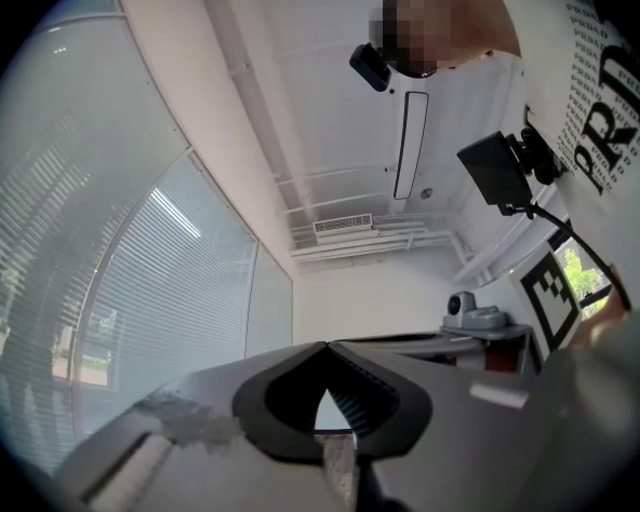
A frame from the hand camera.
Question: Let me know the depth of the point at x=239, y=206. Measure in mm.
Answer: 1559 mm.

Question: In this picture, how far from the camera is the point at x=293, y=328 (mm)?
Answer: 2901 mm.

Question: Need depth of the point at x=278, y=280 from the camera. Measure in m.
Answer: 2.470 m.

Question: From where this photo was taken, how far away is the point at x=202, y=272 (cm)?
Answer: 104.7 cm.

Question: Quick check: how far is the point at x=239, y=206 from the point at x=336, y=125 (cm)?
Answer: 173.0 cm.

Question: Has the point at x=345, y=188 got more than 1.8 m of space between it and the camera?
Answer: Yep.

